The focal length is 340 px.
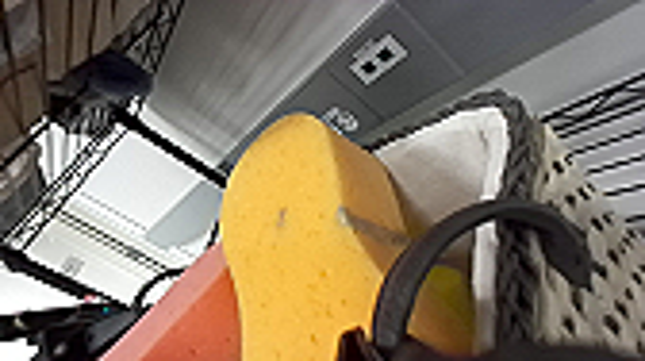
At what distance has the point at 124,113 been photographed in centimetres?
67.2

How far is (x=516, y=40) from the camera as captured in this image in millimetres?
313

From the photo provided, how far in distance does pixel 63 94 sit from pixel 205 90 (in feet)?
0.863

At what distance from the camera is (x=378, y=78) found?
407 mm

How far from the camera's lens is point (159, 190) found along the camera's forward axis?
1.034 meters

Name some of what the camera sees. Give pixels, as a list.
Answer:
- orange sponge (309,240)
- woven wall (558,293)

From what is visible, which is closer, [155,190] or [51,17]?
[51,17]

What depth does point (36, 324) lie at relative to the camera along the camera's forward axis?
375 millimetres

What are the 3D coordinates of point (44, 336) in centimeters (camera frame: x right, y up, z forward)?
(-28.9, -16.4, 35.8)

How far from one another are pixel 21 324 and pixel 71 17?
0.331 m

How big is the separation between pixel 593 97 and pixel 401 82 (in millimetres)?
217

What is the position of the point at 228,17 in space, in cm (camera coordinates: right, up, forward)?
(-12.4, 24.3, 48.9)

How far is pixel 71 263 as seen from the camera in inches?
93.72

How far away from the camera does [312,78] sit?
45.0 centimetres

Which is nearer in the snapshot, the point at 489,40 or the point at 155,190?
the point at 489,40

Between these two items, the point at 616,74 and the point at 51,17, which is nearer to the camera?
the point at 51,17

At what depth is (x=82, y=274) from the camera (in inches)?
95.51

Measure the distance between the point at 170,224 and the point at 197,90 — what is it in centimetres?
72.2
